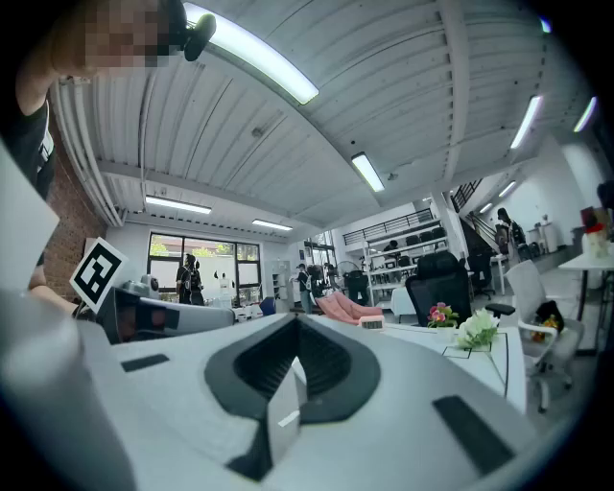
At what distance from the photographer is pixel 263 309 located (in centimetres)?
280.2

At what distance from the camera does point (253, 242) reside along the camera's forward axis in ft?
15.647

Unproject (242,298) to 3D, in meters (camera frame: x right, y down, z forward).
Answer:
(-1.822, 1.678, 4.217)

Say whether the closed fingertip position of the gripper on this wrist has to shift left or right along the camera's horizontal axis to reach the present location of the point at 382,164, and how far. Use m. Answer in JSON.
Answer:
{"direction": "right", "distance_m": 1.476}

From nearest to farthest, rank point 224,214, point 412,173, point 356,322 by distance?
point 356,322
point 412,173
point 224,214

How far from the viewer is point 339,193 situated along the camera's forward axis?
3.004 m

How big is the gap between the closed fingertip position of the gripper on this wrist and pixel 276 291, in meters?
4.639

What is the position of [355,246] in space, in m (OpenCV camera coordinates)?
(1.864, 0.057, 4.732)

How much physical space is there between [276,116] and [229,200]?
5.747 feet

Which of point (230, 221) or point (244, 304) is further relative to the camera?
point (244, 304)

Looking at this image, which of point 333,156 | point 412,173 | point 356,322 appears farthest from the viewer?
point 412,173

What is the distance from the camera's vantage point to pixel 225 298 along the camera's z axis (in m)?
3.514

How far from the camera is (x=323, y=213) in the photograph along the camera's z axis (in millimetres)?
3918

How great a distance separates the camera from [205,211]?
2394 mm

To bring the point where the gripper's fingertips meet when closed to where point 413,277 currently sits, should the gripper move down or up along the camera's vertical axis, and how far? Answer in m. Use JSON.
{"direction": "down", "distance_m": 0.192}

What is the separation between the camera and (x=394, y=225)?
4.909m

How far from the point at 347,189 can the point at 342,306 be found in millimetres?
2319

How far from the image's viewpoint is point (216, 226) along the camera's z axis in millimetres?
3911

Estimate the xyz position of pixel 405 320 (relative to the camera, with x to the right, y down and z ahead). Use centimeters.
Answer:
(190.4, 137.4, 211.9)

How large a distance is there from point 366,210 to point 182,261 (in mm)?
5256

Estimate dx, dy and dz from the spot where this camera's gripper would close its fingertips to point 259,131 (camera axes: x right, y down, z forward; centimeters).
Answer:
(-49.6, -145.1, 137.5)

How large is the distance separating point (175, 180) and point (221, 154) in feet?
3.241

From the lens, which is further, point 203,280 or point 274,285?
point 274,285

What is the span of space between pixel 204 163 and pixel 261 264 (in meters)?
3.350

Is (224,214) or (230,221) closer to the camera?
(224,214)

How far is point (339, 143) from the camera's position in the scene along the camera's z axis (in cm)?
178.7

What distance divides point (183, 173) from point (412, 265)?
15.205 ft
